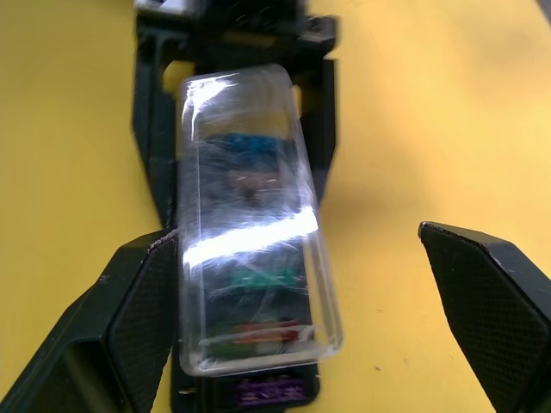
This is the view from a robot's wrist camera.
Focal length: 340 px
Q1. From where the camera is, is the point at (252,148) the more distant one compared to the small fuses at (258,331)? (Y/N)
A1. Y

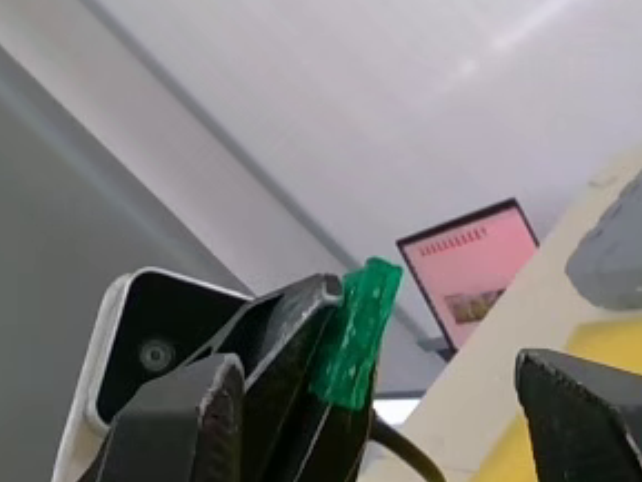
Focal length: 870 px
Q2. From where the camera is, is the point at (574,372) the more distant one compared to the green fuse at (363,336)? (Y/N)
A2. N

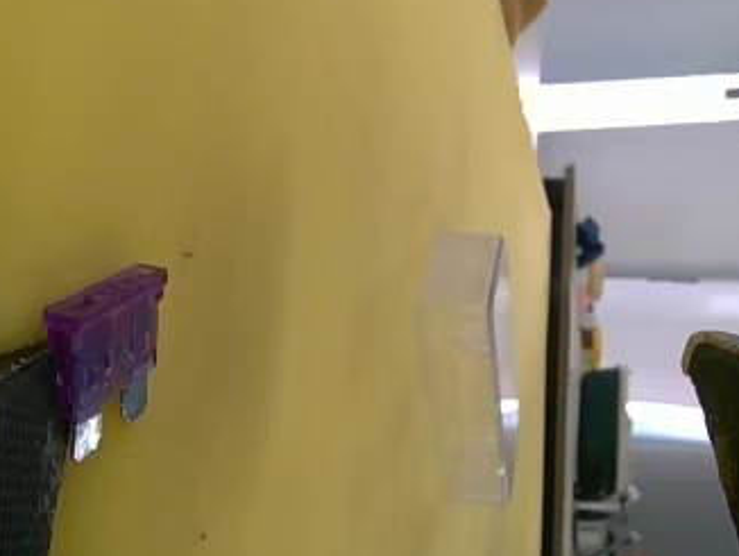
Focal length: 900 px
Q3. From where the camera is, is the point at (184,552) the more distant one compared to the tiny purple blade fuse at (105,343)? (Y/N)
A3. Y

